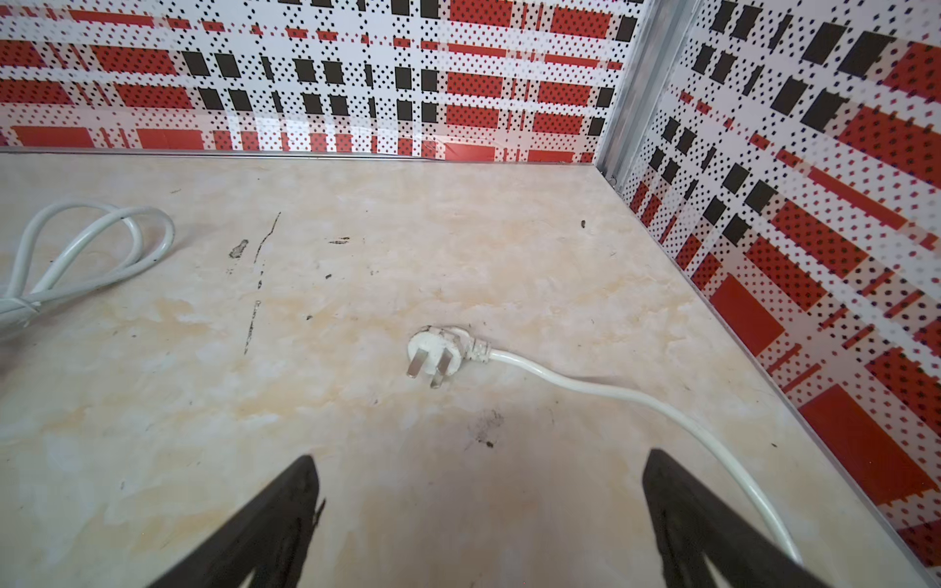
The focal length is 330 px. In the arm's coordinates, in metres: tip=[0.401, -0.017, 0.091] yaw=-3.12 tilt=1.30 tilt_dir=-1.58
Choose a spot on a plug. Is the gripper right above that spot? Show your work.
Plug: at (439, 346)
Where the gripper would land: (454, 546)
Error right in the picture ≈ -0.013 m
Error up in the picture ≈ 0.083 m
Picture right, in the arm's axes = (cos(yaw), sin(yaw)) = (cos(-3.12), sin(-3.12)) = (-1.000, -0.022)
Picture up, in the arm's axes = (-sin(yaw), cos(yaw)) = (0.022, -1.000)
Move = error right · picture right + error up · picture up = -0.013 · (-1.000, -0.022) + 0.083 · (0.022, -1.000) = (0.015, -0.083) m
New position = tip + move = (0.401, -0.017) + (0.015, -0.083) = (0.416, -0.100) m
Distance to move = √(0.015² + (-0.083)²) = 0.084 m
Lined up (within 0.02 m)? 0.084 ≥ 0.02, so no
